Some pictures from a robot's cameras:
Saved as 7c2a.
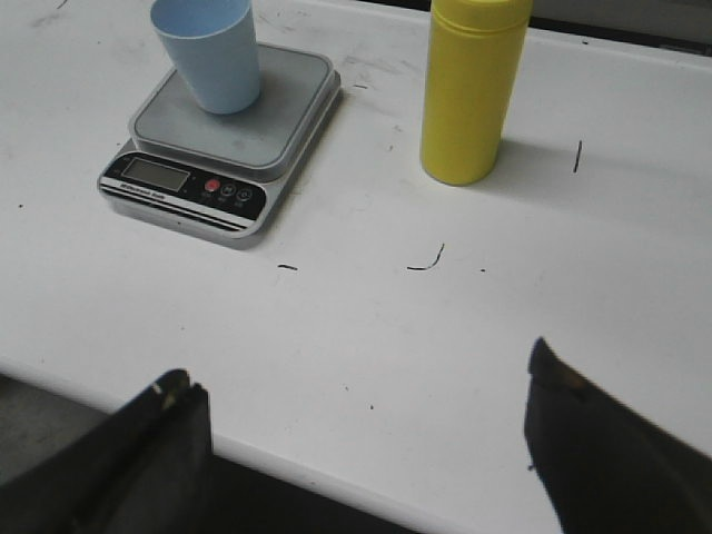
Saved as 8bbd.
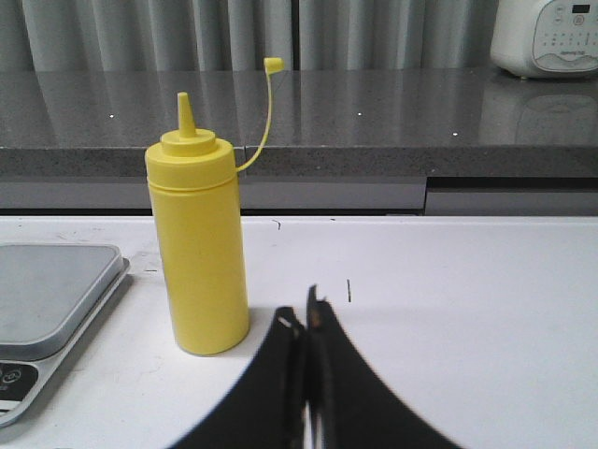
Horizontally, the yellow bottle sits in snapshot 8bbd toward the left.
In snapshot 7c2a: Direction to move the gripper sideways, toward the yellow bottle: right.
